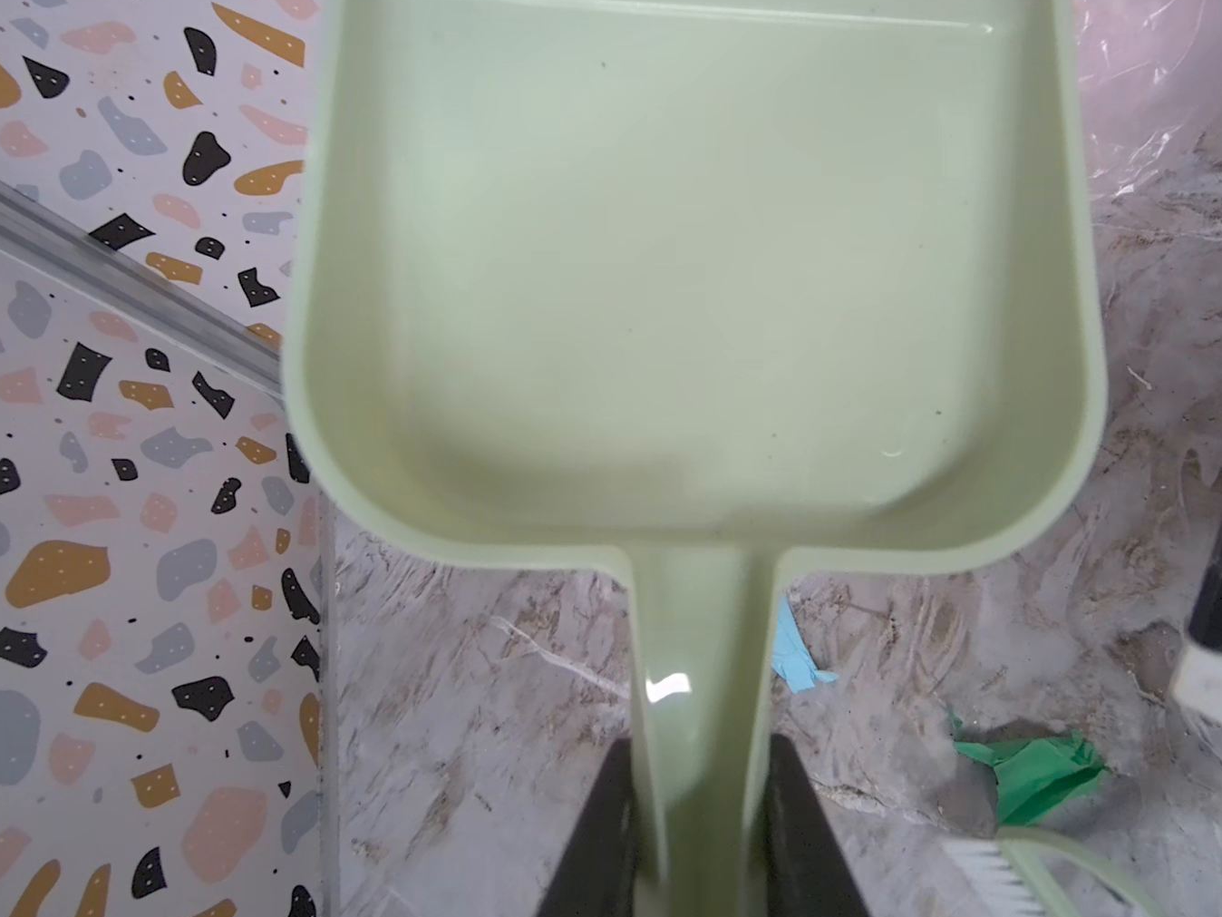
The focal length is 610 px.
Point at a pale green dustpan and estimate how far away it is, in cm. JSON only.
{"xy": [684, 231], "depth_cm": 11.3}
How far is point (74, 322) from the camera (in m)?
0.503
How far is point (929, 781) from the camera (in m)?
0.329
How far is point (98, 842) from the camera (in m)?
0.383
